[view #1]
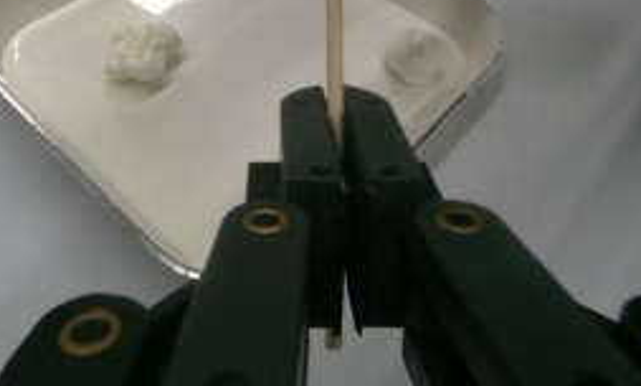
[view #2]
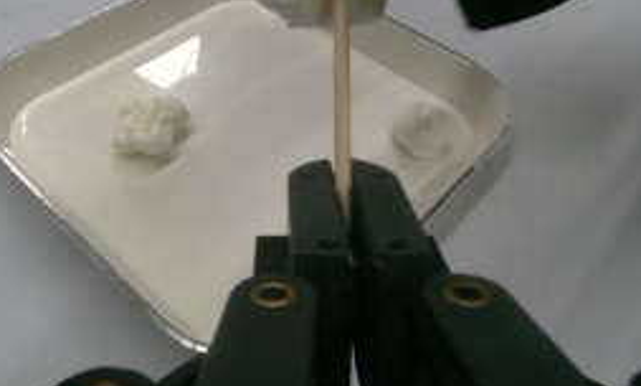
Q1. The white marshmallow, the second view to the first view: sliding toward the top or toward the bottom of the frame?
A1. Toward the top

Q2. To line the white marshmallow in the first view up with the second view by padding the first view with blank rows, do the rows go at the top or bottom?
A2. Top

